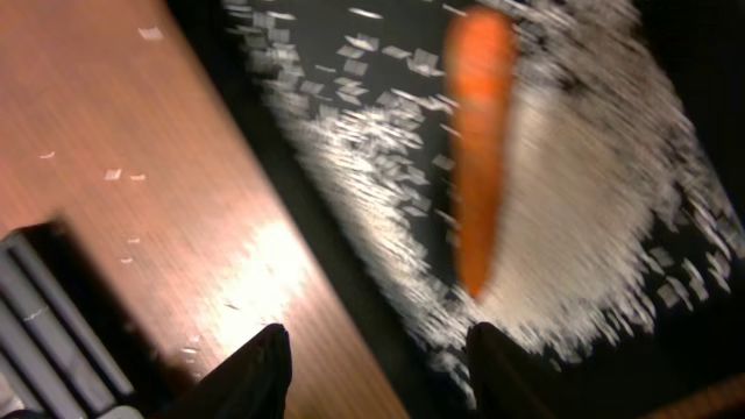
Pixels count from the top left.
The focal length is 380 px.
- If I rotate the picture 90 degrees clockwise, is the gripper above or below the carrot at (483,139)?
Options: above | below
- above
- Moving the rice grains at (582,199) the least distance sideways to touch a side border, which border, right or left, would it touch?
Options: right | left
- right
